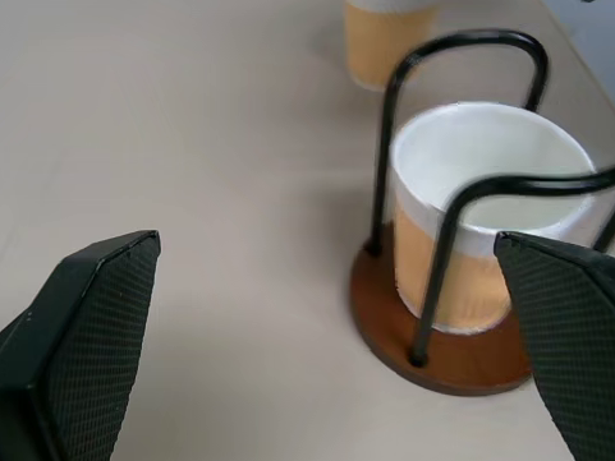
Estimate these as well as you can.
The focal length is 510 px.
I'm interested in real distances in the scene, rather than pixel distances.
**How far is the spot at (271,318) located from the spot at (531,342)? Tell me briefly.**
roughly 0.173 metres

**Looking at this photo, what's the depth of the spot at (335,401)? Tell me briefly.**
Looks like 0.231 metres.

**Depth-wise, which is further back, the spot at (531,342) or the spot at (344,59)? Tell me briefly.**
That's the spot at (344,59).

